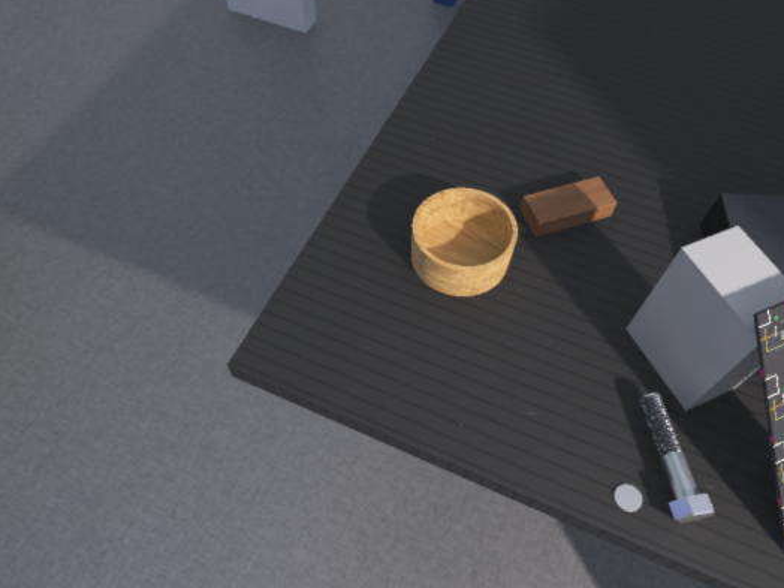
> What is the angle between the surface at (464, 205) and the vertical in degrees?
1°
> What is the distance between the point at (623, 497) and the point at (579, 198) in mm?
329 mm
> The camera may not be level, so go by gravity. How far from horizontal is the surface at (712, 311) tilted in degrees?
90°
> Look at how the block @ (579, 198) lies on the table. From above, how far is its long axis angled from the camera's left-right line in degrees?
19°
